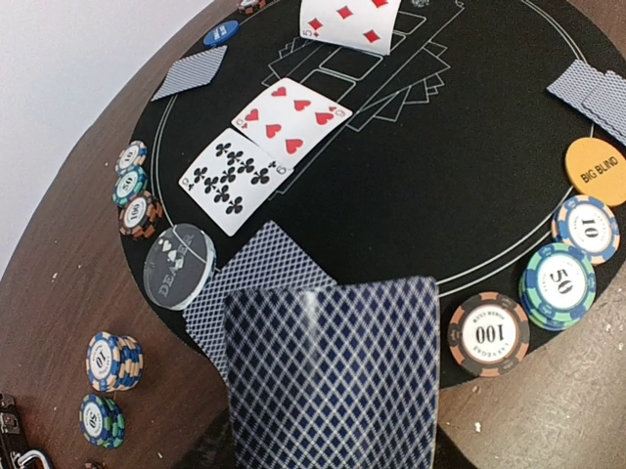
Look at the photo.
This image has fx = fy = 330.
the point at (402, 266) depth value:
0.169 m
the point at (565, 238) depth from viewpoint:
0.139 m
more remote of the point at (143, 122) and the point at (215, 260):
the point at (143, 122)
